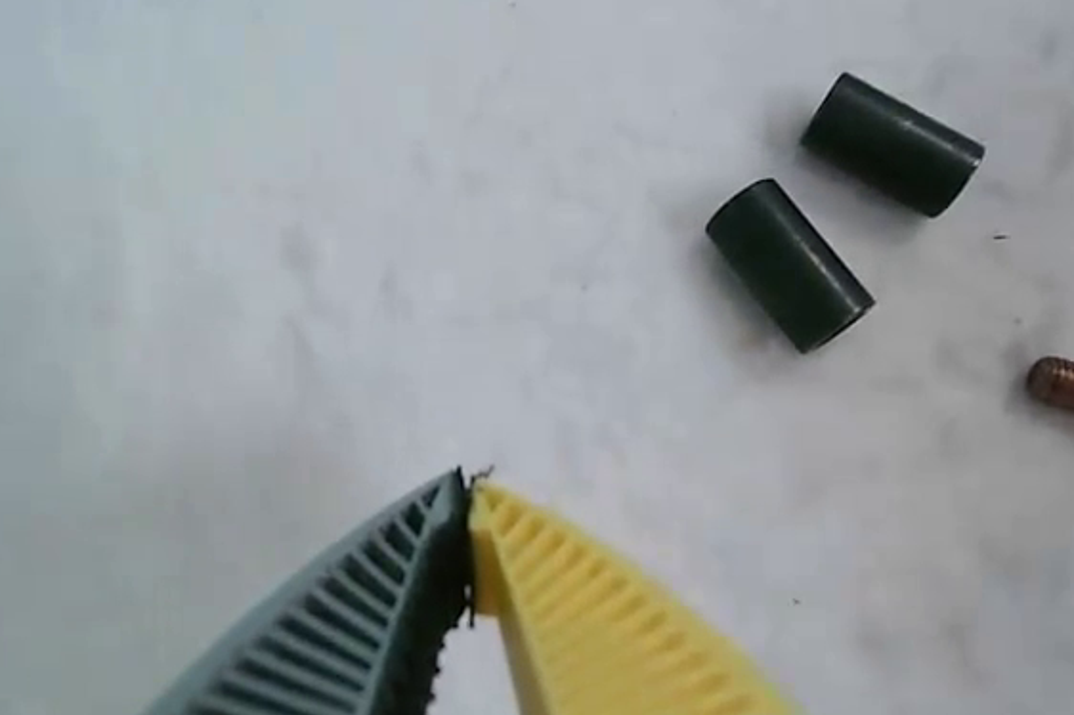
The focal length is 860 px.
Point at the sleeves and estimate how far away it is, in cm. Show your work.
Location: (788, 264)
Edges: (731, 200), (840, 331)
Size in pixels = sqrt((840 - 731)^2 + (331 - 200)^2) = 170 px
True size ≈ 3.6 cm
Depth = focal length * true size / size in pixels = 860 * 3.6 / 170 = 18.2 cm
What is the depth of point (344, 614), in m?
0.097
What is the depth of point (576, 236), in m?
0.191
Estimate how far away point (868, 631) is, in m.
0.163
